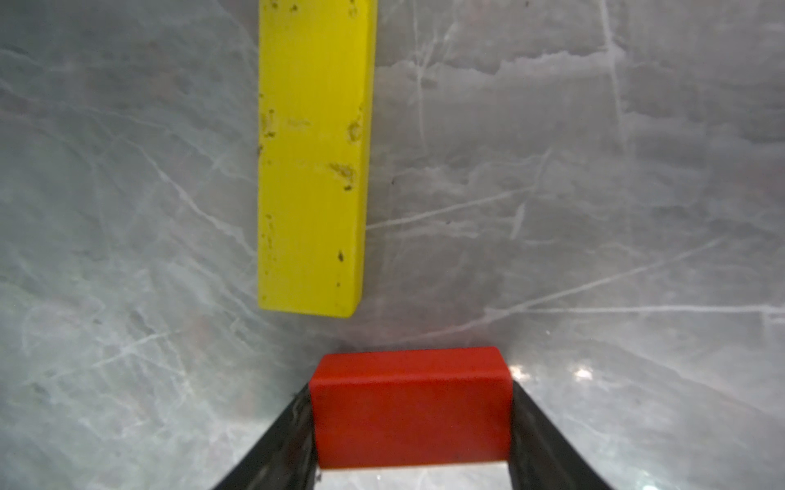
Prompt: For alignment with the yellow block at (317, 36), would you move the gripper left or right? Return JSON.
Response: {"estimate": "left"}

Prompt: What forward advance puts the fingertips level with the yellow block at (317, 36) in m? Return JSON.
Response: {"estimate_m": 0.025}

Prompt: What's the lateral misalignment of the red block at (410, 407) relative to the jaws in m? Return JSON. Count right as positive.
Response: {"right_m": 0.002}

